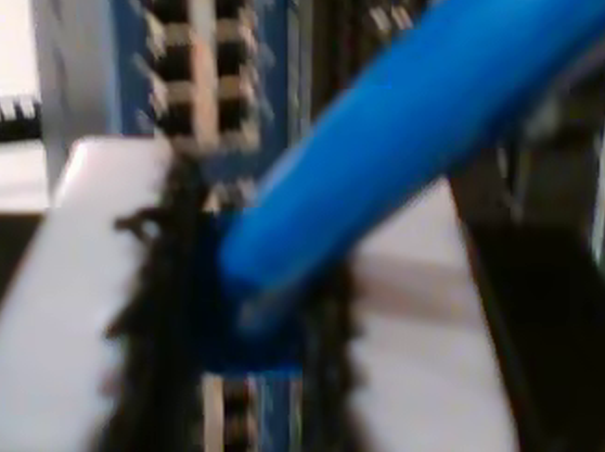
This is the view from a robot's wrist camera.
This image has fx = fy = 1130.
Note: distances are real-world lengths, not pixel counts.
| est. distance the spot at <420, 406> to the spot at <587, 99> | 239 mm |
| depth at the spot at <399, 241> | 90 mm |
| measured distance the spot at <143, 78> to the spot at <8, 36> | 2205 mm |
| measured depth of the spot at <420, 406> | 71 mm |
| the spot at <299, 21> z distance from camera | 270 mm |
